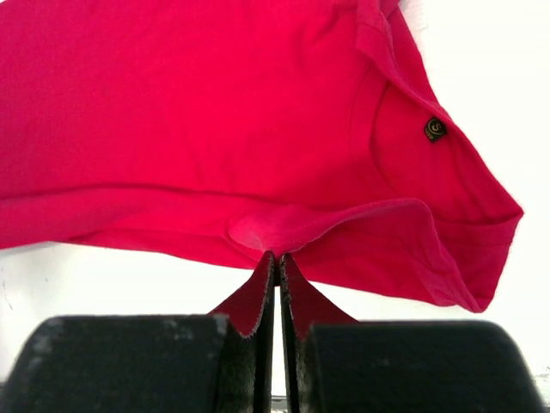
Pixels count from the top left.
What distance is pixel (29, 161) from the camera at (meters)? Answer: 0.404 meters
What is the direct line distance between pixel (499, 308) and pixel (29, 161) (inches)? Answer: 20.1 inches
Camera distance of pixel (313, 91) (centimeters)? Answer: 28.5 centimeters
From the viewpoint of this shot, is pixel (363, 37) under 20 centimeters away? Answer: no
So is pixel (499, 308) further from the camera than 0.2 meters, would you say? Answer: yes
